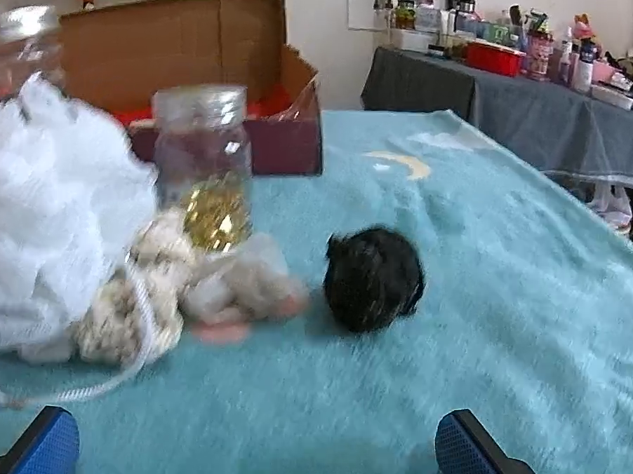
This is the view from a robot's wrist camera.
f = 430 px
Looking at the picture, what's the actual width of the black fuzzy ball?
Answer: about 3.7 centimeters
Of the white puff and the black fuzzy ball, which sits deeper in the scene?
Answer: the black fuzzy ball
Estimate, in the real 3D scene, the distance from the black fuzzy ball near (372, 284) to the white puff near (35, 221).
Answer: about 10.7 centimeters
